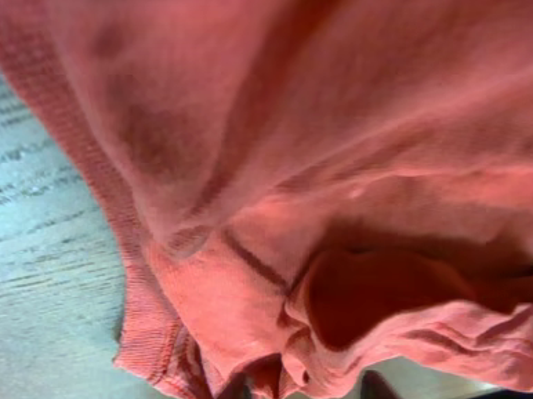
The gripper should point straight at the red fabric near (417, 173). How far must it move in each in-plane direction?
right: 2.3 cm, then up: 4.3 cm
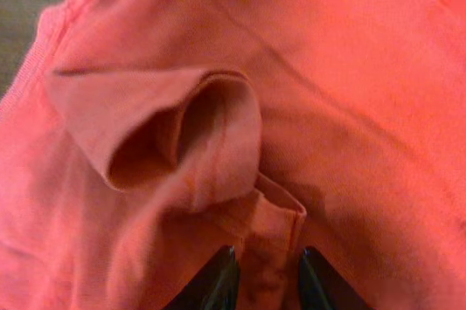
The gripper should point straight at the red fabric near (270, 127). How far must it move in each in-plane direction?
right: 0.1 cm, then up: 3.5 cm
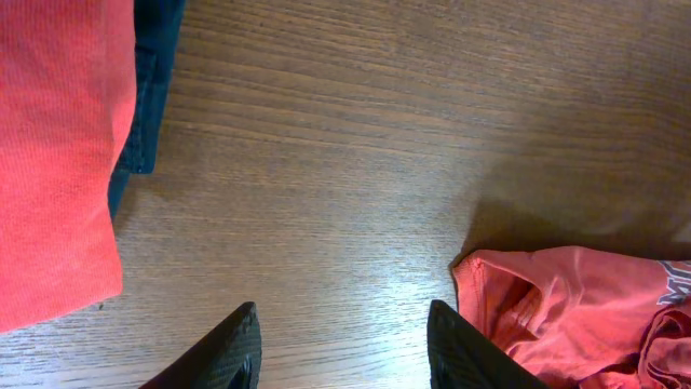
The gripper should point straight at the dark garment near (159, 41). How far must it move in each in-plane direction?
left: 7.2 cm, then up: 6.6 cm
